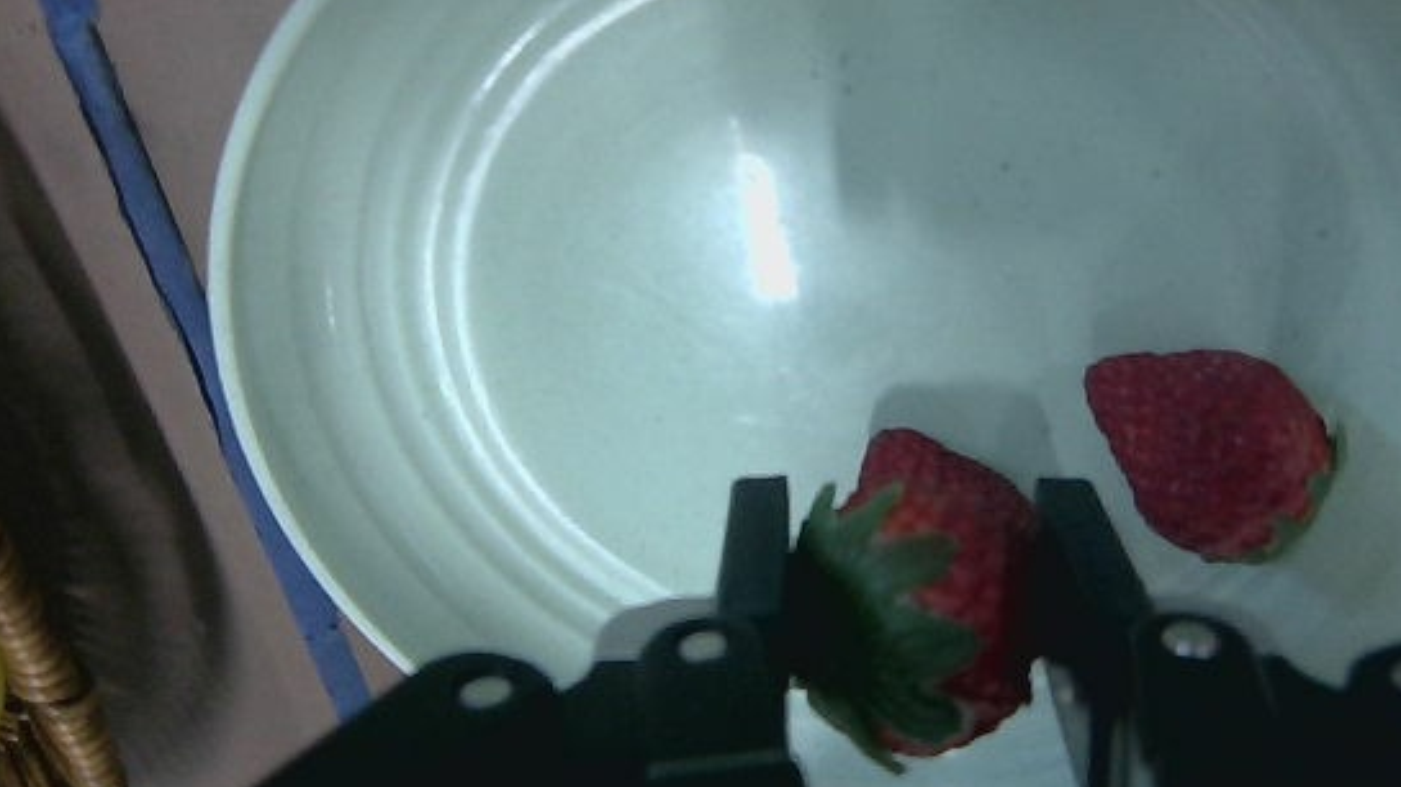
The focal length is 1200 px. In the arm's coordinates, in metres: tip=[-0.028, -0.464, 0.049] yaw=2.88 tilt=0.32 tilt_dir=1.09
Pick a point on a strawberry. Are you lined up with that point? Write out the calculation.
Strawberry: at (934, 605)
Spot straight below the gripper: (917, 551)
Gap right in the image ≈ 0.002 m
Gap up in the image ≈ 0.016 m, ignoring height (the point only appears below the landing spot because of the viewpoint)
Image right, in the arm's axes = (cos(yaw), sin(yaw)) = (cos(2.88), sin(2.88)) = (-0.966, 0.259)
Image up, in the arm's axes = (-sin(yaw), cos(yaw)) = (-0.259, -0.966)
Move = gap right × image right + gap up × image up = 0.002 × (-0.966, 0.259) + 0.016 × (-0.259, -0.966) = (-0.006, -0.015) m
New position = tip + move = (-0.028, -0.464) + (-0.006, -0.015) = (-0.034, -0.479) m
Distance to move = √((-0.006)² + (-0.015)²) = 0.016 m
Lined up (within 0.02 m)? 0.016 < 0.02, so yes
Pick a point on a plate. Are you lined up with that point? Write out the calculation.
Plate: at (499, 291)
Spot straight below the gripper: (917, 551)
Gap right in the image ≈ -0.069 m
Gap up in the image ≈ 0.013 m
Image right, in the arm's axes = (cos(yaw), sin(yaw)) = (cos(2.88), sin(2.88)) = (-0.966, 0.259)
Image up, in the arm's axes = (-sin(yaw), cos(yaw)) = (-0.259, -0.966)
Move = gap right × image right + gap up × image up = -0.069 × (-0.966, 0.259) + 0.013 × (-0.259, -0.966) = (0.063, -0.030) m
New position = tip + move = (-0.028, -0.464) + (0.063, -0.030) = (0.035, -0.494) m
Distance to move = √(0.063² + (-0.030)²) = 0.070 m
Lined up (within 0.02 m)? 0.070 ≥ 0.02, so no
